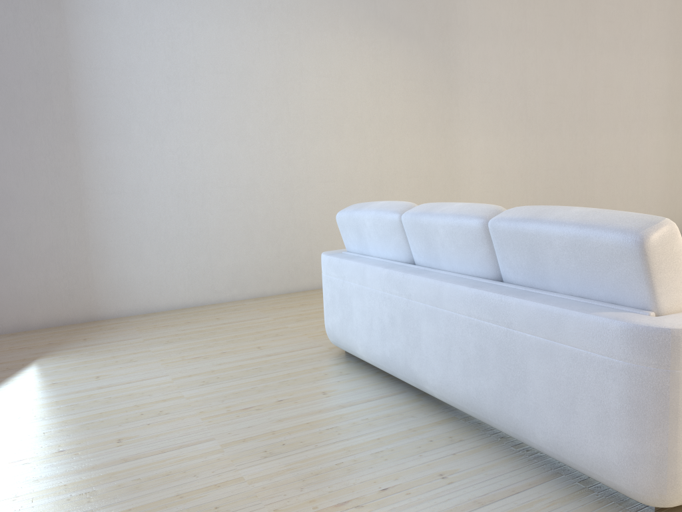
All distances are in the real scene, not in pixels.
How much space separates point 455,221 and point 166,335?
238 centimetres

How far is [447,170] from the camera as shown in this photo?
19.0 feet

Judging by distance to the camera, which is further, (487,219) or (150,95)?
(150,95)

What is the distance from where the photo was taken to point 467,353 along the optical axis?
2.20 meters

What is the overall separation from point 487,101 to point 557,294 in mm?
4410

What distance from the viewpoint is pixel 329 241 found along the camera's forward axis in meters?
5.28

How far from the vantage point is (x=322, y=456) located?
212 cm

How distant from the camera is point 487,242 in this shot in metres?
2.20

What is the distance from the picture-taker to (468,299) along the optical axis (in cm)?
216

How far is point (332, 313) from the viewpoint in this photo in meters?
3.21

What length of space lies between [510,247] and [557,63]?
502cm

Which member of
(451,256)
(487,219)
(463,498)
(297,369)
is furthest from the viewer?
(297,369)

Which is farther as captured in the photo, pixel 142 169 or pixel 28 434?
pixel 142 169

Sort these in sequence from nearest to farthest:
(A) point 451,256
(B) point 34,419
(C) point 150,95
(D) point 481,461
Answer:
(D) point 481,461 < (A) point 451,256 < (B) point 34,419 < (C) point 150,95

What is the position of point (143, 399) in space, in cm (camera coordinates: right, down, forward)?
(-93, 67, 277)

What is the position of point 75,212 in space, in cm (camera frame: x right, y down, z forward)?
(-193, -32, 430)

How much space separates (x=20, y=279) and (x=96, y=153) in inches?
40.9

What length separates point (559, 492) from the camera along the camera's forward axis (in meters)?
1.81

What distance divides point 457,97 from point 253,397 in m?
4.05

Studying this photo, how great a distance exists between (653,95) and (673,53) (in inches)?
24.0

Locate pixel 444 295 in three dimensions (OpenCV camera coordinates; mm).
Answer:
(402, 154, 2290)

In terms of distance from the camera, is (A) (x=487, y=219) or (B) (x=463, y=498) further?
(A) (x=487, y=219)

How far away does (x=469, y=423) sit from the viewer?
2.34 m
